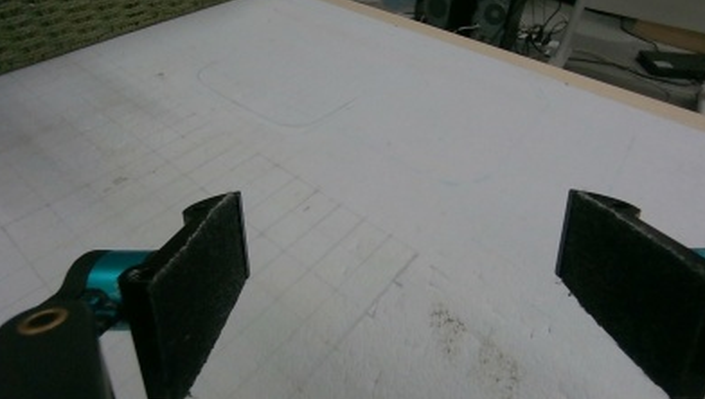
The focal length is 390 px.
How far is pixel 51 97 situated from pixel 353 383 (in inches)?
13.41

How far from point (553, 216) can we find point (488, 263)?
0.062 metres

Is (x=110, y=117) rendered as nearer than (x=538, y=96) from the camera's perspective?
Yes

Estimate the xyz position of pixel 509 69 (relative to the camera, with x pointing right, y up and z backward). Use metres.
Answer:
(0.156, 0.129, -0.380)

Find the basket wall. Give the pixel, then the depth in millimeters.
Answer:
[87, 13], 383 millimeters

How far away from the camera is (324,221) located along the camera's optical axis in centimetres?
23.7

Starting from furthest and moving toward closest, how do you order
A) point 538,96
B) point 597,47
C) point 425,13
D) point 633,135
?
1. point 597,47
2. point 425,13
3. point 538,96
4. point 633,135

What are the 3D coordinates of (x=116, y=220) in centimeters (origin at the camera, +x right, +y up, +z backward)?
(-14.1, -1.2, -23.5)

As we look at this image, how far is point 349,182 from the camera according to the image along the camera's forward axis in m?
0.263

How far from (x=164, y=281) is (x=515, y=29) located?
192.6 centimetres

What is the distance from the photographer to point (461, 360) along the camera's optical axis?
0.590 feet

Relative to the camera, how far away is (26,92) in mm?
333

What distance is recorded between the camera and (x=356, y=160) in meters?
0.279

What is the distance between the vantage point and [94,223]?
0.766 feet

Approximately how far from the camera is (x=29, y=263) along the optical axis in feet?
0.700

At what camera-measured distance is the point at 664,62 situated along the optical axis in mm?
1739

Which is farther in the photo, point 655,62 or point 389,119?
point 655,62

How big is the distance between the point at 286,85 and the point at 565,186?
9.47 inches
